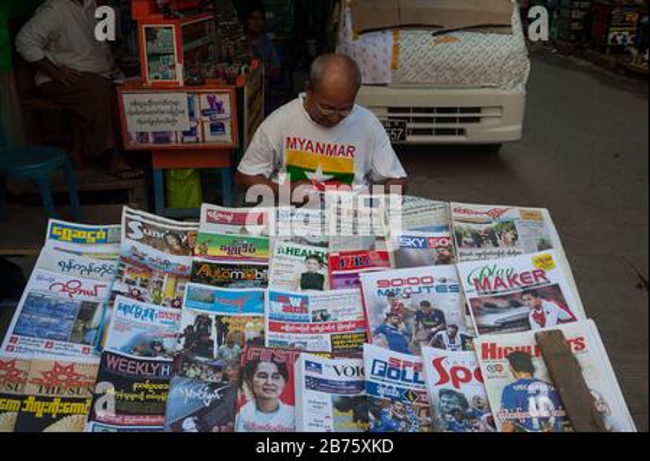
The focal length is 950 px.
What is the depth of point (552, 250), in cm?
227.7
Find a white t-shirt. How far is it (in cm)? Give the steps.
Position in the image: (322, 149)
Edge pixels: (250, 143), (396, 155)
Size in the image = √((396 - 250)² + (155 - 143)²) = 146 px
Real size ≈ 44.5 cm
Depth = focal length · real size / size in the image = 950 · 44.5 / 146 = 289.6 cm
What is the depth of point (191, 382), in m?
2.070
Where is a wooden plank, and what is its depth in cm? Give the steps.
Position in the image: (569, 382)
Edge pixels: (546, 331), (592, 431)
Size in the image = √((592 - 546)² + (431 - 331)²) = 110 px
Real size ≈ 23.6 cm
Depth = focal length · real size / size in the image = 950 · 23.6 / 110 = 203.8 cm
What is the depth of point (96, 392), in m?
2.059
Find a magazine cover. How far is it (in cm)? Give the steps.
Position in the image: (536, 386)
Edge pixels: (483, 372), (621, 393)
Size in the image = √((621 - 483)² + (393 - 372)²) = 140 px
Real size ≈ 30.3 cm
Depth = focal length · real size / size in the image = 950 · 30.3 / 140 = 205.6 cm
